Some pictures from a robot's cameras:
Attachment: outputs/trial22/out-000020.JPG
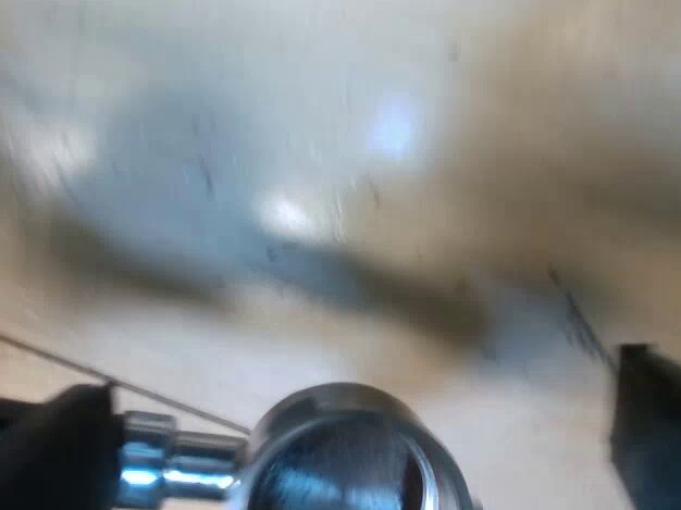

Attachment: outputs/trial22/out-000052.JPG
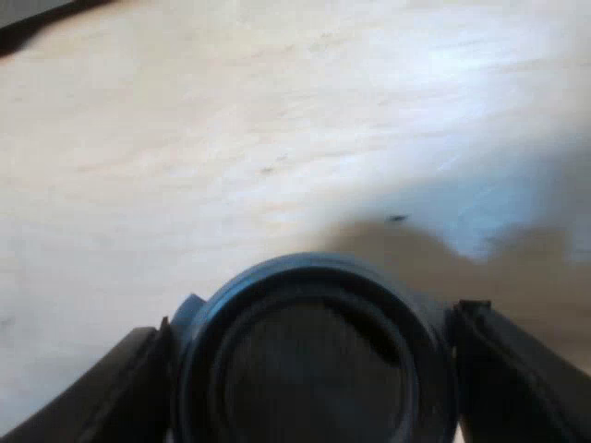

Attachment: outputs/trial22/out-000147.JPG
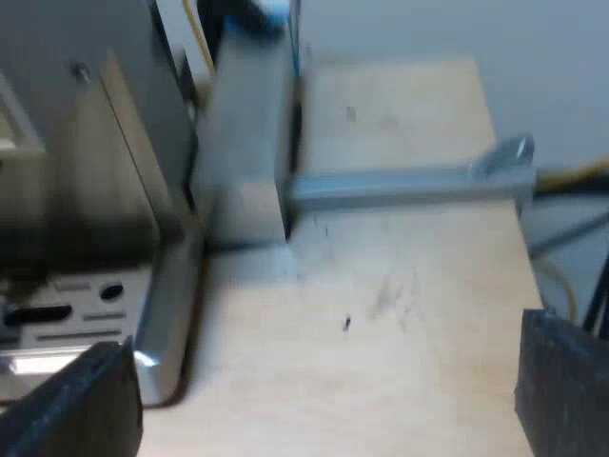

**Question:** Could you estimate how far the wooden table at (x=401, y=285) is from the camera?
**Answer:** approx. 51.5 cm

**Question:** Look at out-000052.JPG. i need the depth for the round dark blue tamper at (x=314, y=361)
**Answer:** approx. 11.8 cm

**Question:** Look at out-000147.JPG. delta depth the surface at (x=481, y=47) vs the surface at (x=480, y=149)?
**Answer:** approx. 46.7 cm

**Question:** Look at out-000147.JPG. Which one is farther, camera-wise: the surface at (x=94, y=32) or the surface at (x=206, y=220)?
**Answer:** the surface at (x=206, y=220)

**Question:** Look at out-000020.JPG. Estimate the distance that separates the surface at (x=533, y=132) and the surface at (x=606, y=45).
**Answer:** approx. 3.7 cm

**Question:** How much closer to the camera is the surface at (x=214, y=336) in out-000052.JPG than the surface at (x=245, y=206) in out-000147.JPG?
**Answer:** 41.6 cm

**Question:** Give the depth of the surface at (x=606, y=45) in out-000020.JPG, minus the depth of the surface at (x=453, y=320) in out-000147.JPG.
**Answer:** -25.2 cm

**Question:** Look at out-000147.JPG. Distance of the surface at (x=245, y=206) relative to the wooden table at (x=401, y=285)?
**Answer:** approx. 15.8 cm

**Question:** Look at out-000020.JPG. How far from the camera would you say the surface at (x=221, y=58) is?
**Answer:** approx. 25.5 cm

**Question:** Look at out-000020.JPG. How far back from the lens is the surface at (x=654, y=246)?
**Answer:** approx. 24.5 cm

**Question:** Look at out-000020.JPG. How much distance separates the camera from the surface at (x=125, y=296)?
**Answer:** approx. 28.9 cm

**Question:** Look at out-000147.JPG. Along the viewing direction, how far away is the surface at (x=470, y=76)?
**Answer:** approx. 74.8 cm

